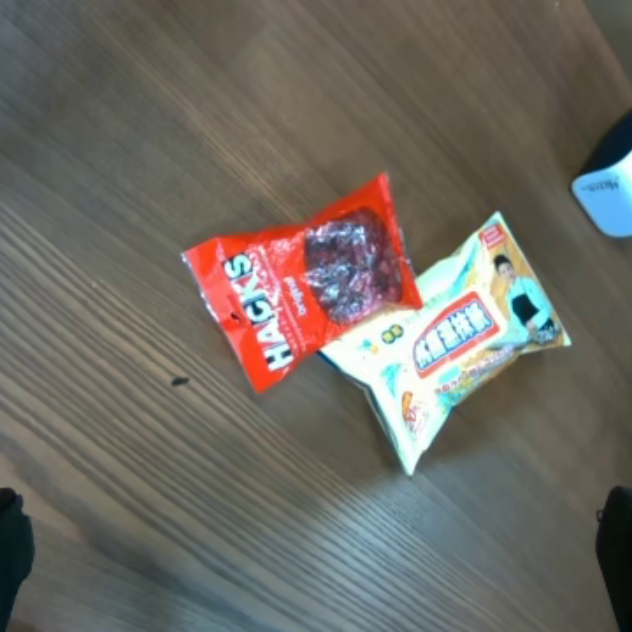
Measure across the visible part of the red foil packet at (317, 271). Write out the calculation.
True span ≈ 15.6 cm
Edge pixels: (218, 323), (399, 230)
Span in the image = √((399 − 218)² + (323 − 230)²) = 203 px
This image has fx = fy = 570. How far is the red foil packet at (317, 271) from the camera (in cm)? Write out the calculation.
Distance from the camera = focal length × true span ÷ span in the image = 570 × 15.6 ÷ 203 = 43.8 cm
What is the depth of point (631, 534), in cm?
8.5
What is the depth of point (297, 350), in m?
0.42
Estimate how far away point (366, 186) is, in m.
0.44
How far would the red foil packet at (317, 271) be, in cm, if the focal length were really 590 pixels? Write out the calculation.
Distance from the camera = focal length × true span ÷ span in the image = 590 × 15.6 ÷ 203 = 45.3 cm
